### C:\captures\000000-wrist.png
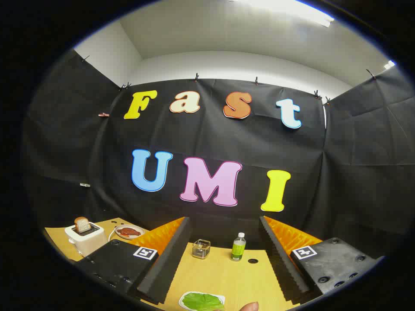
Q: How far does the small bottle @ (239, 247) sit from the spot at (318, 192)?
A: 63.4 centimeters
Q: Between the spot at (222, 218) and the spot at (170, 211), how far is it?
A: 32.6 centimeters
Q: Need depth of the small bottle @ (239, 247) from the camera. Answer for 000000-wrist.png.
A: 49.3 centimeters
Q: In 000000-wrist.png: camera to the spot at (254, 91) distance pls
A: 89.9 centimeters
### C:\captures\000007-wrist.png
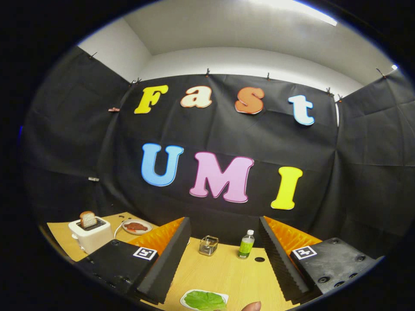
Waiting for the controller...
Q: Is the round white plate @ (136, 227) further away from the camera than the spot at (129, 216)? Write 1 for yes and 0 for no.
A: 0
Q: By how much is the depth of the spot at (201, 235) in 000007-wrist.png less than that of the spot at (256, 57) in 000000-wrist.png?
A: 29.4 centimeters
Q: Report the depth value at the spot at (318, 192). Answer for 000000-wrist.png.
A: 66.9 centimeters
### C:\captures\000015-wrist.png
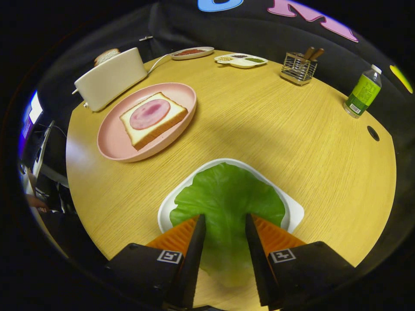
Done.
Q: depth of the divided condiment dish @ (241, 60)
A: 36.8 centimeters
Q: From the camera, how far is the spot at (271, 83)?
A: 28.9 centimeters
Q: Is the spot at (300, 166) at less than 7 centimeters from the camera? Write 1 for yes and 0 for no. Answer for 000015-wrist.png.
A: 0
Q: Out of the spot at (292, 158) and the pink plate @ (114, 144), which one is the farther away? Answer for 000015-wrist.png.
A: the pink plate @ (114, 144)
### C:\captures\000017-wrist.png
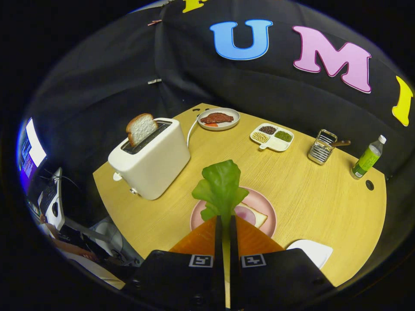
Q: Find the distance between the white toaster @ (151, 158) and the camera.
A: 31.3 centimeters
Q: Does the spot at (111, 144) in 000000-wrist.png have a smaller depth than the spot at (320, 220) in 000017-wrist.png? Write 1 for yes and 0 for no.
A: 0
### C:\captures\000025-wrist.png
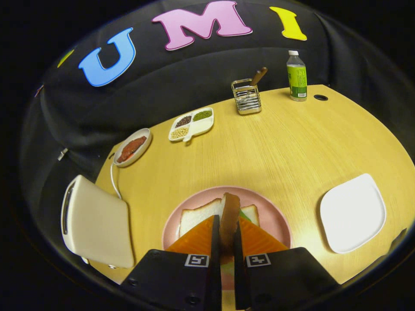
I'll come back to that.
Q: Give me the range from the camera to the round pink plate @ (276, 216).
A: 16.9 centimeters
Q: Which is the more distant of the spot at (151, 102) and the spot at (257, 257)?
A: the spot at (151, 102)
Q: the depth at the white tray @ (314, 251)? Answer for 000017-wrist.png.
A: 17.4 centimeters
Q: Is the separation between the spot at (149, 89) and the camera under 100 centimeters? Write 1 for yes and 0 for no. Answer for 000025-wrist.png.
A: 1
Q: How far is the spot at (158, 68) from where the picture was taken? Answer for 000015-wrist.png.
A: 47.6 centimeters
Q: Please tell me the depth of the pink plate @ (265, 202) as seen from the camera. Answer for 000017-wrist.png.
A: 30.6 centimeters
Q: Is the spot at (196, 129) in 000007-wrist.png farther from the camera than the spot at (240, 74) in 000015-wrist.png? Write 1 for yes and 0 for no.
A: 1
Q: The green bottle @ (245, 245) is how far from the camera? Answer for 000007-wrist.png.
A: 48.6 centimeters
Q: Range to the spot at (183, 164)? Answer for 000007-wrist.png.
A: 86.2 centimeters
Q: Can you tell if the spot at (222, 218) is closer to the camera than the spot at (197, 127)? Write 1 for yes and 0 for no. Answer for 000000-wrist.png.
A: 1
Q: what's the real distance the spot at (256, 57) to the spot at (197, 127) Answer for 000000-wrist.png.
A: 110.5 centimeters
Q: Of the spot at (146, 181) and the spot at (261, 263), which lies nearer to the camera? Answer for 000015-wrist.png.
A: the spot at (261, 263)
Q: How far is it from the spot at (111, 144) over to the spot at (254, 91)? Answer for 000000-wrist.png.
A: 123.5 centimeters
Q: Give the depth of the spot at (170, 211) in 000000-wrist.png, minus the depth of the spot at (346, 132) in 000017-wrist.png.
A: 41.8 centimeters
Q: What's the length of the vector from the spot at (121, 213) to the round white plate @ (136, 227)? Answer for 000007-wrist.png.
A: 31.1 centimeters
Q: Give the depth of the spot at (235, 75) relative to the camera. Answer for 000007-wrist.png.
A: 92.4 centimeters
